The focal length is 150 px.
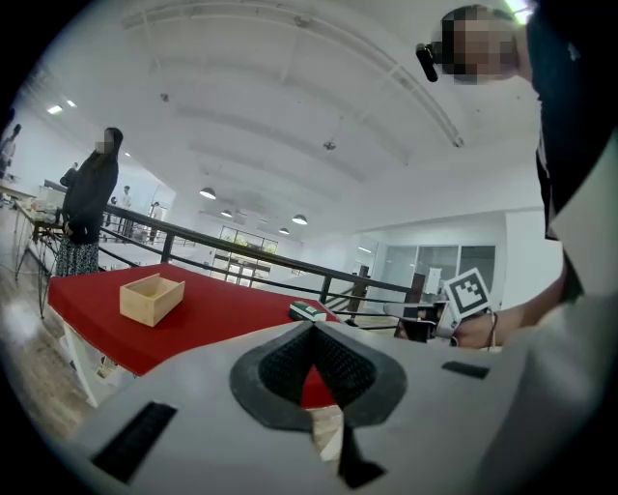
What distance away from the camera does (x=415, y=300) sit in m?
1.940

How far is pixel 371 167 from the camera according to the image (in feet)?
10.823

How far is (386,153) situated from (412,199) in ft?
4.033

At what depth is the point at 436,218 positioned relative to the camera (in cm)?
196.2

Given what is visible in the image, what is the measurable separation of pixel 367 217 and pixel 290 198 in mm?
3374

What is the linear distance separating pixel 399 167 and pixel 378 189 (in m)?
0.762

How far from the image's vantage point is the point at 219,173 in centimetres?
473.7

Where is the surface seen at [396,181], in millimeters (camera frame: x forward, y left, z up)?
(2915, -1928, 1550)

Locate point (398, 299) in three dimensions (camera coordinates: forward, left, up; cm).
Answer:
(399.1, -264.4, -156.4)

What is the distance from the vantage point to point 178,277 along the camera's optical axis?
644mm

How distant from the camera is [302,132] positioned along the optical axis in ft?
9.330

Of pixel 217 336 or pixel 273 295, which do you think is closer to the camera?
pixel 217 336

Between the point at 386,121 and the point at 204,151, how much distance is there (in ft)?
16.841

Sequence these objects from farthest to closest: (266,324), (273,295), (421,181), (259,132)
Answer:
(259,132)
(421,181)
(273,295)
(266,324)

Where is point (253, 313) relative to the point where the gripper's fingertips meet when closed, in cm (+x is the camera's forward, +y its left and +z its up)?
(48.8, 27.3, -24.0)

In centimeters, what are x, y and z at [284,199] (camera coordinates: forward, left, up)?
(583.2, 116.8, 203.7)

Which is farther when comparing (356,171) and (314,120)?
(356,171)

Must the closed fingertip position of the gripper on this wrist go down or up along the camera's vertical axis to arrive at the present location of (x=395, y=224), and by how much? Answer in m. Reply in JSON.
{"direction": "up", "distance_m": 0.545}

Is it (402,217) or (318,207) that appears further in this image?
(318,207)

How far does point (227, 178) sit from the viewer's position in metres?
4.914

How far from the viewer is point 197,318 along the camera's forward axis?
393mm

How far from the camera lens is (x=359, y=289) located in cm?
320.8

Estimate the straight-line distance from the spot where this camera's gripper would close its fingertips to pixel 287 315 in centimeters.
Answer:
65.9

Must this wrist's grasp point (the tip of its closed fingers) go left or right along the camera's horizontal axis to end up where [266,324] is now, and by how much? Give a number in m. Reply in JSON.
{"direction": "left", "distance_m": 0.193}

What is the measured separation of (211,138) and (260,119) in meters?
1.786

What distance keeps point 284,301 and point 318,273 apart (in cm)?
48.1

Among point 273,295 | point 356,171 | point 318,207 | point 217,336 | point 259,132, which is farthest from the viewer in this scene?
point 318,207
